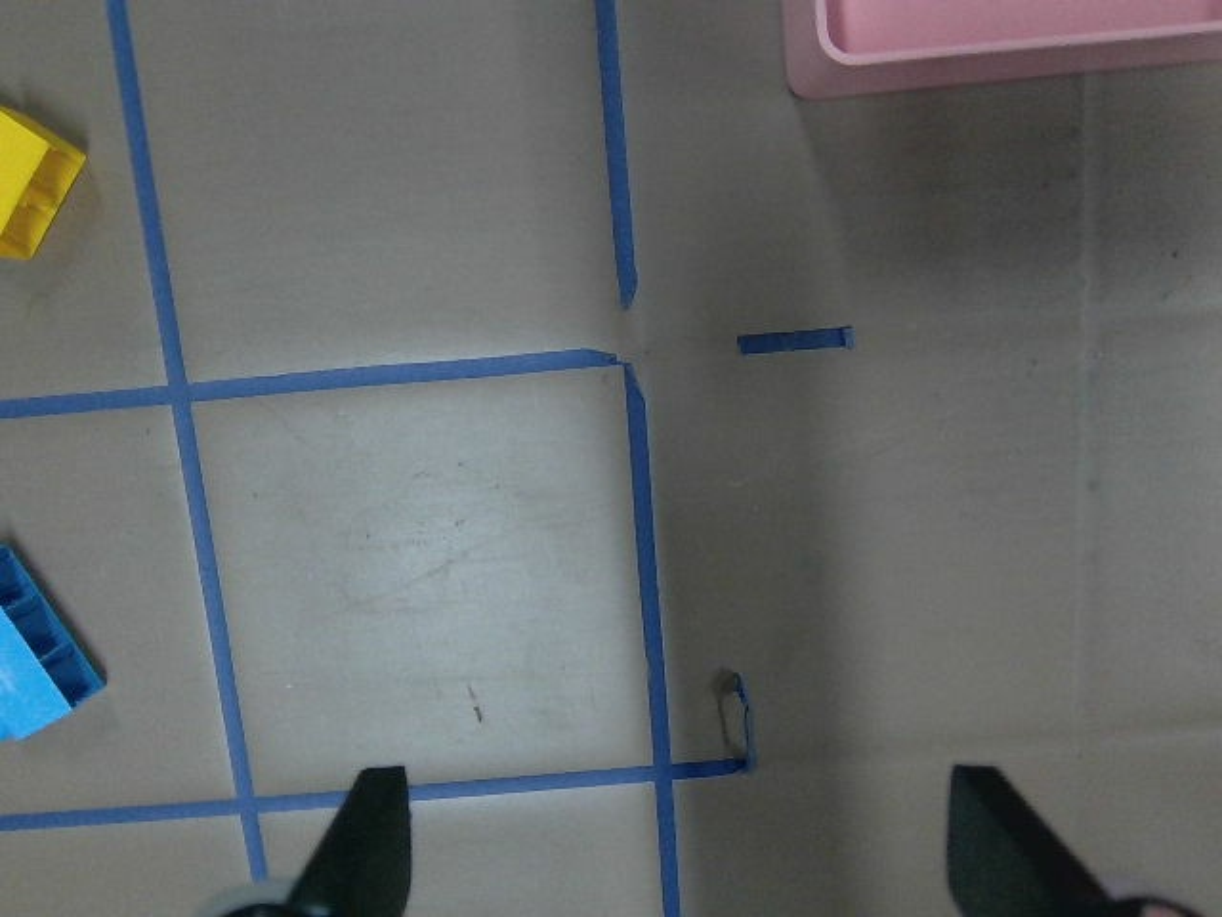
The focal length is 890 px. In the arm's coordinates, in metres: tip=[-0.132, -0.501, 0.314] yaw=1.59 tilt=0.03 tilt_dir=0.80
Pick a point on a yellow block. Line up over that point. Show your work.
Yellow block: pixel (41, 163)
Where the gripper would land: (632, 491)
Error right in the picture ≈ -0.279 m
Error up in the picture ≈ 0.171 m
Picture right, in the arm's axes = (cos(yaw), sin(yaw)) = (cos(1.59), sin(1.59)) = (-0.019, 1.000)
Picture up, in the arm's axes = (-sin(yaw), cos(yaw)) = (-1.000, -0.019)
Move = error right × picture right + error up × picture up = -0.279 × (-0.019, 1.000) + 0.171 × (-1.000, -0.019) = (-0.166, -0.282) m
Goal = tip + move = (-0.132, -0.501) + (-0.166, -0.282) = (-0.298, -0.783) m
Length of the move = √((-0.166)² + (-0.282)²) = 0.327 m
Already lined up (within 0.02 m)? 0.327 ≥ 0.02, so no
